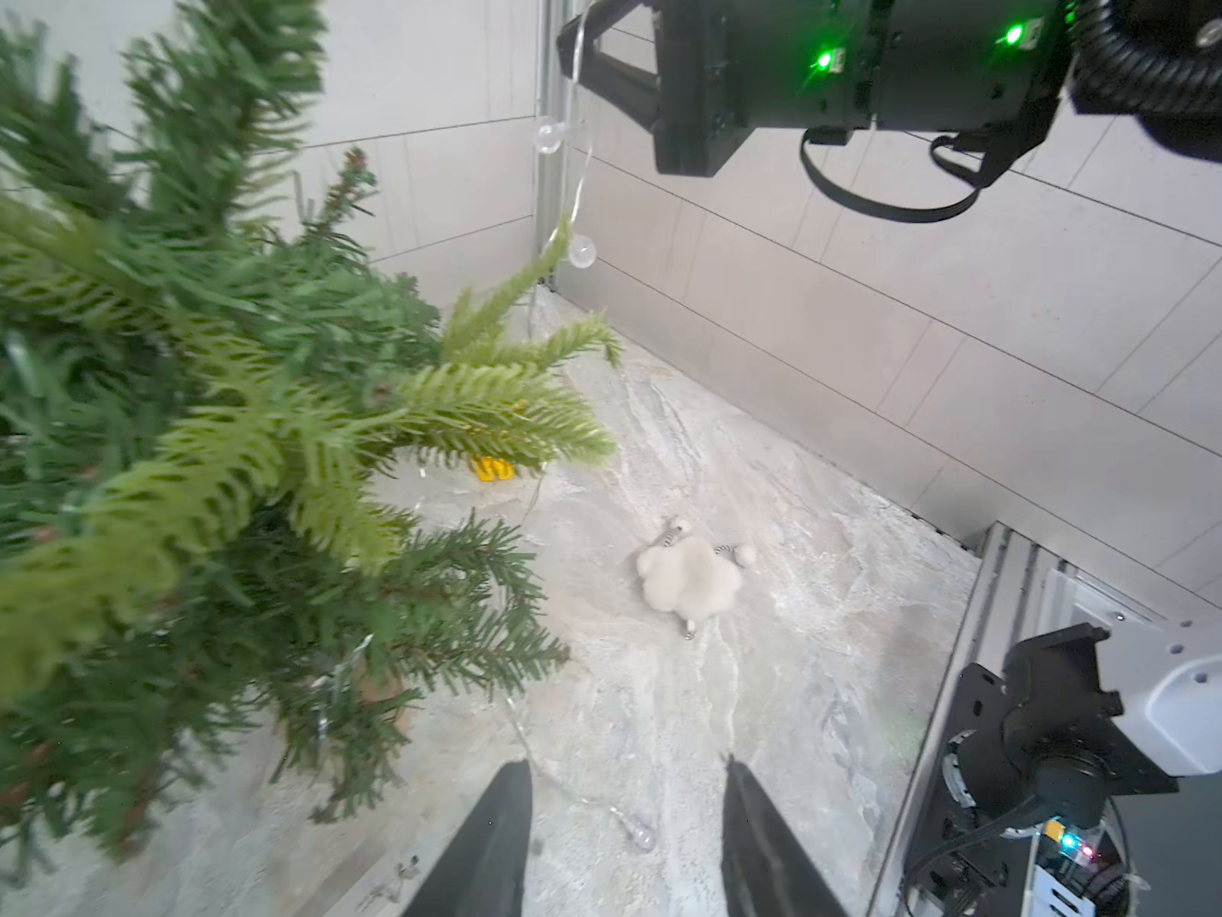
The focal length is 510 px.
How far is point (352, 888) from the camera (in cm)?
30.5
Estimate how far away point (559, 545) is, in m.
0.484
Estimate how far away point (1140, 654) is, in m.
0.279
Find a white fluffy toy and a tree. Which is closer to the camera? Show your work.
White fluffy toy: at (686, 569), depth ≈ 45.9 cm
Tree: at (127, 264), depth ≈ 12.1 cm
Compare the depths: 12.1 < 45.9
Answer: tree
